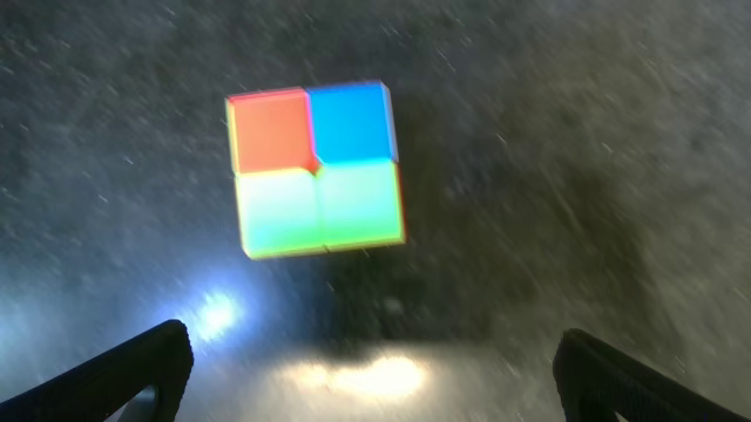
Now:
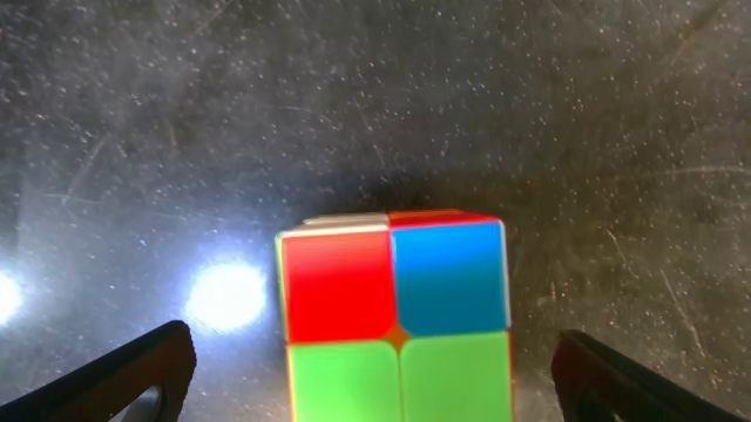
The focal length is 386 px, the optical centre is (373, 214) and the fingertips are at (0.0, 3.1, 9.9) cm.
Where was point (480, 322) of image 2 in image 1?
[371, 151]
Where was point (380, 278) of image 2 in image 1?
[302, 125]
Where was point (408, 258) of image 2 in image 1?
[321, 112]
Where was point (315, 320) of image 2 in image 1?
[255, 155]
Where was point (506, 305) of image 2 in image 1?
[392, 142]
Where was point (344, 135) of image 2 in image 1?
[289, 70]
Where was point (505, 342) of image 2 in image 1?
[392, 170]
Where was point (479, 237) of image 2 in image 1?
[370, 97]
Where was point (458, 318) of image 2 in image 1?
[356, 150]
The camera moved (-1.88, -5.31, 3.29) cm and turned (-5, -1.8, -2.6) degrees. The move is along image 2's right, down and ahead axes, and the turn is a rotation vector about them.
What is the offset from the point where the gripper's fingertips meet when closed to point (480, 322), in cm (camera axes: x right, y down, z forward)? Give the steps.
Same point in image 1: (371, 151)
Lens distortion: small
With the camera's turn undone = (371, 151) rotated by (5, 1.8, 2.6) degrees = (387, 116)
Shift in y = 116 − 322 = -206 px
Pixels from centre = 116 − 214 = -98 px
Depth = (focal length × move down − pixels from centre × move ahead) ÷ shift = (386 × (-5.31) − (-98) × 3.29) ÷ (-206) = (-2049.66 − (-322.42)) ÷ (-206) = -1727.24 ÷ (-206) = 8.4 cm
Right of the camera = (x − centre x) × depth ÷ focal length = (480 − 373) × 8.4 ÷ 386 = 2.3 cm
Down from the camera = (y − centre y) × depth ÷ focal length = (322 − 214) × 8.4 ÷ 386 = 2.4 cm
Offset = (right, down, depth) − fingertips = (2.3, 2.4, 8.4) − (0.0, 3.1, 9.9) = (2.3, -0.7, -1.5) cm
If I closed now, would that point be between the fingertips? maybe
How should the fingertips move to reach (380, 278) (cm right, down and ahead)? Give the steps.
Same point in image 1: (302, 125)
Lens distortion: small
With the camera's turn undone = (302, 125) rotated by (5, 1.8, 2.6) degrees = (318, 86)
Shift in y = 86 − 278 = -192 px
Pixels from centre = 86 − 214 = -128 px
Depth = (focal length × move down − pixels from centre × move ahead) ÷ shift = (386 × (-5.31) − (-128) × 3.29) ÷ (-192) = (-2049.66 − (-421.12)) ÷ (-192) = -1628.54 ÷ (-192) = 8.5 cm
Right of the camera = (x − centre x) × depth ÷ focal length = (380 − 373) × 8.5 ÷ 386 = 0.2 cm
Down from the camera = (y − centre y) × depth ÷ focal length = (278 − 214) × 8.5 ÷ 386 = 1.4 cm
Offset = (right, down, depth) − fingertips = (0.2, 1.4, 8.5) − (0.0, 3.1, 9.9) = (0.2, -1.7, -1.4) cm
If I closed now, would that point be between the fingertips? no
